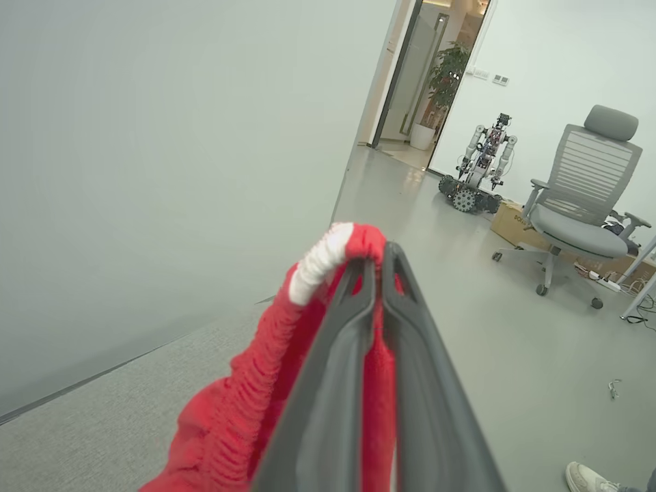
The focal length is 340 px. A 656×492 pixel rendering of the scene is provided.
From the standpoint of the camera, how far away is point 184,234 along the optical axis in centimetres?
75.3

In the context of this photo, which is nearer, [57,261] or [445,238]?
[57,261]

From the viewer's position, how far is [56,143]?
0.500 meters

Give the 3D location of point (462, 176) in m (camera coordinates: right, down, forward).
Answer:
(1.378, -0.709, 3.245)

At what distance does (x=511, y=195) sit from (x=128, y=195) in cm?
370.0

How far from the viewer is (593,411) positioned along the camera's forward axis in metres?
1.106

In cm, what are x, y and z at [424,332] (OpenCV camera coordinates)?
(2.1, 1.8, 7.0)

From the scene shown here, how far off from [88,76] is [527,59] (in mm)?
3955

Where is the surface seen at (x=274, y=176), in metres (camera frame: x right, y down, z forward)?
(-0.133, -0.178, 0.869)

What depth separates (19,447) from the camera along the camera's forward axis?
336mm

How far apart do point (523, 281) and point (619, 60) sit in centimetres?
249.8

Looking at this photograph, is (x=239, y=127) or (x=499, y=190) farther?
(x=499, y=190)

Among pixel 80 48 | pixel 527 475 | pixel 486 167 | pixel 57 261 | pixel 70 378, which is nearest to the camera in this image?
pixel 80 48

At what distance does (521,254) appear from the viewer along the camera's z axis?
2.323 meters

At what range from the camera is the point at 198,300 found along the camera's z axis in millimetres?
887

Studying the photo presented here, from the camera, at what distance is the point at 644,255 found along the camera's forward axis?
2.264 m

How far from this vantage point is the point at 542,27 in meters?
2.971

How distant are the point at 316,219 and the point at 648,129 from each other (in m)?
3.408

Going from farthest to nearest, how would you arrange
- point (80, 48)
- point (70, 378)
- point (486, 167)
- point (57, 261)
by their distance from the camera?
point (486, 167) → point (70, 378) → point (57, 261) → point (80, 48)

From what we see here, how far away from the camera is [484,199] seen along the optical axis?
3085 mm

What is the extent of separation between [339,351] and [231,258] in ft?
2.864

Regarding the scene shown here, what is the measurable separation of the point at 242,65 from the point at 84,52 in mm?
262

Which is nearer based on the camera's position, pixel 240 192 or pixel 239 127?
pixel 239 127
